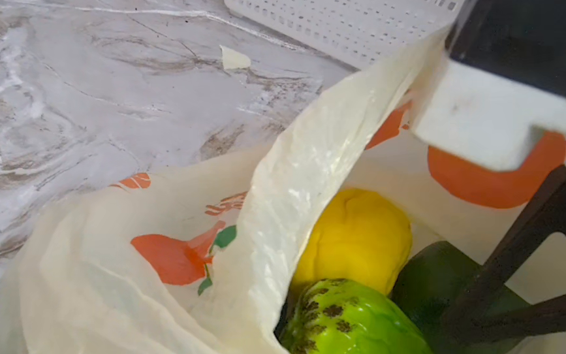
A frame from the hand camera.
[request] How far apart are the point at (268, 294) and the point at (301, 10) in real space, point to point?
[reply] 16.3 inches.
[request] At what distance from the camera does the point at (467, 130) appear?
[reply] 5.4 inches.
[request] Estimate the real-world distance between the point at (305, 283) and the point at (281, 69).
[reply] 11.2 inches.
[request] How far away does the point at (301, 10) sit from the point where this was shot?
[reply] 19.7 inches.
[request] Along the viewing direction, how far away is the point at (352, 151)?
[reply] 6.2 inches.
